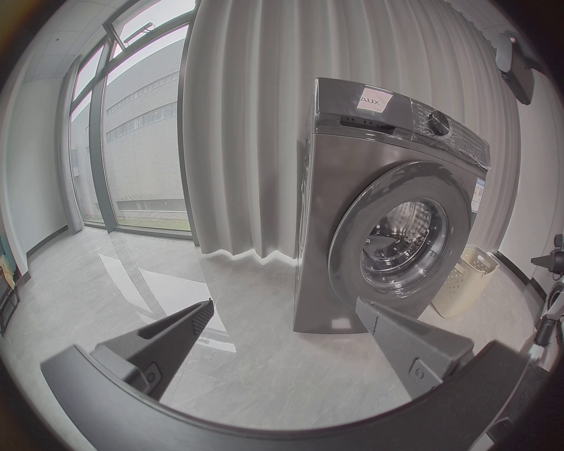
What's the distance to the point at x=224, y=97 from the camera position, in mm? Spell it out. six hundred twenty-one millimetres
Distance to the point at x=283, y=260 exceeds distance to the point at x=291, y=194 by how much, in mm? Spell it out. two hundred eighteen millimetres
Now find how far the point at x=291, y=194 is from the point at x=162, y=143. (Unit: mm) Spell it out. one thousand one hundred thirty-four millimetres
